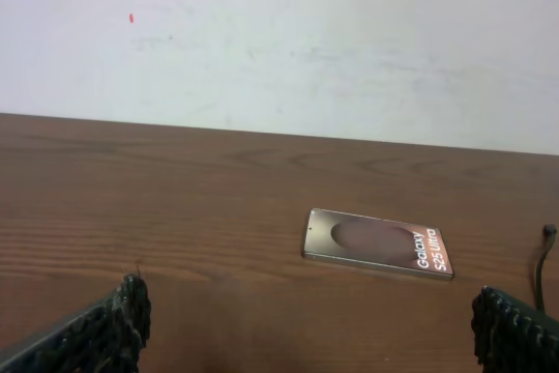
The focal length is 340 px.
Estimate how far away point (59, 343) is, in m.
0.06
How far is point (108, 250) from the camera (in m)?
0.32
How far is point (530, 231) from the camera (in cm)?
45.0
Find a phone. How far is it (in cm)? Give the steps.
Pixel: (353, 239)
Opposite edges: (306, 232), (447, 255)
Size in the image = √((447 - 306)² + (255 - 232)²) = 143 px
Physical size ≈ 15.7 cm
Depth = focal length × physical size / size in the image = 340 × 15.7 / 143 = 37.3 cm
